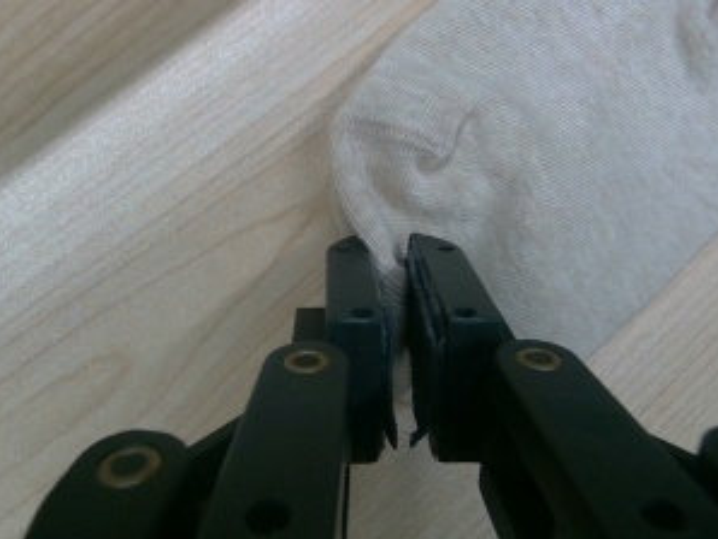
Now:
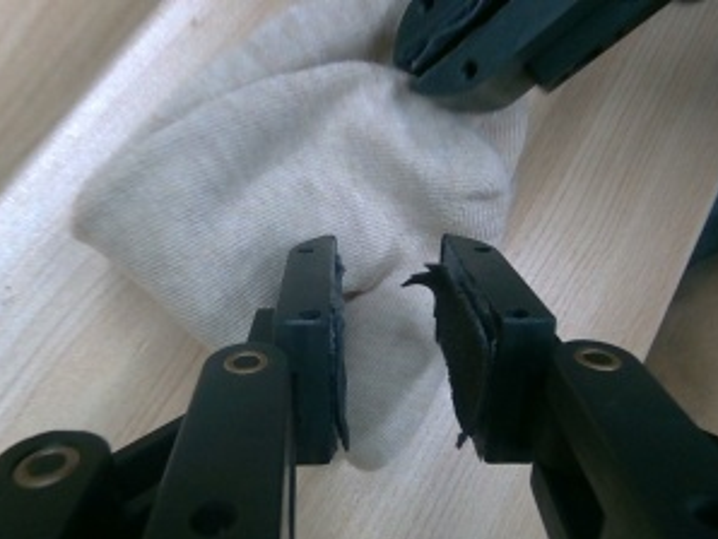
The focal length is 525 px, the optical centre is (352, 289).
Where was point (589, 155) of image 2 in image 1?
out of view
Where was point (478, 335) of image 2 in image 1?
on the gripper
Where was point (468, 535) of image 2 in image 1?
out of view
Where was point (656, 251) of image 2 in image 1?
out of view
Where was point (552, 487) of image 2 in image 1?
on the gripper
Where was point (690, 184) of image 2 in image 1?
out of view
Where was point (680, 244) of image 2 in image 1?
out of view
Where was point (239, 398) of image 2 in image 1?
on the gripper
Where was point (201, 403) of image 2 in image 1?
on the gripper
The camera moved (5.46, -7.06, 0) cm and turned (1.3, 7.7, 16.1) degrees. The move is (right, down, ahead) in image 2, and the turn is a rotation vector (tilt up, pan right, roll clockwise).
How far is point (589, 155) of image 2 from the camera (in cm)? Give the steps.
Same point in image 1: out of view, so can't triangulate
Depth by eye ≈ 16.2 cm
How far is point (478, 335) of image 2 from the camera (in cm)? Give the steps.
Same point in image 1: it moves with the camera, so can't triangulate
Depth by eye ≈ 6.9 cm
